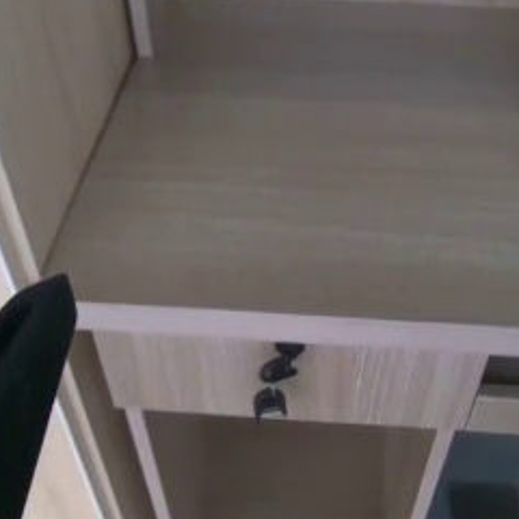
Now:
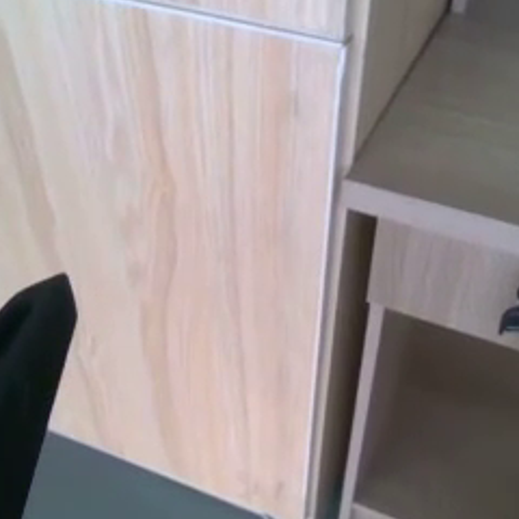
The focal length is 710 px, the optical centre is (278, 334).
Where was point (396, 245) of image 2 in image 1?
[123, 352]
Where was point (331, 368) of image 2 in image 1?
[107, 476]
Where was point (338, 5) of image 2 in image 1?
out of view
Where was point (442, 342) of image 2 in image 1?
hidden
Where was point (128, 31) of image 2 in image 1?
out of view
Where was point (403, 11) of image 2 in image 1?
[55, 88]
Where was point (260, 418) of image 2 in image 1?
out of view
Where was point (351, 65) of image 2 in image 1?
out of view
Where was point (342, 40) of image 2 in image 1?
out of view
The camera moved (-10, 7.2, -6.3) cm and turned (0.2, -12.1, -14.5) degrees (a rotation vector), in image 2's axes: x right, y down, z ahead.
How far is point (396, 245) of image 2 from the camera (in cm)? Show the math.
Match in image 1: (123, 352)
Lens distortion: small
Corrected for the turn = (123, 352) rotated by (-0.2, 12.1, 14.5) degrees = (274, 334)
Disparity in x = 274 - 396 = -122 px
Pixels from centre = 274 - 278 = -4 px
Depth = (focal length * move right - pixels from centre * move ahead) / disparity = (710 * (-10) - (-4) * (-6.3)) / (-122) = (-7100 - 25.2) / (-122) = -7125.2 / (-122) = 58.4 cm
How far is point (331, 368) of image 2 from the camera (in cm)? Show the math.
Match in image 1: (107, 476)
Lens distortion: small
Corrected for the turn = (107, 476) rotated by (-0.2, 12.1, 14.5) degrees = (229, 447)
Disparity in x = 229 - 331 = -102 px
Pixels from centre = 229 - 278 = -49 px
Depth = (focal length * move right - pixels from centre * move ahead) / disparity = (710 * (-10) - (-49) * (-6.3)) / (-102) = (-7100 - 308.7) / (-102) = -7408.7 / (-102) = 72.6 cm
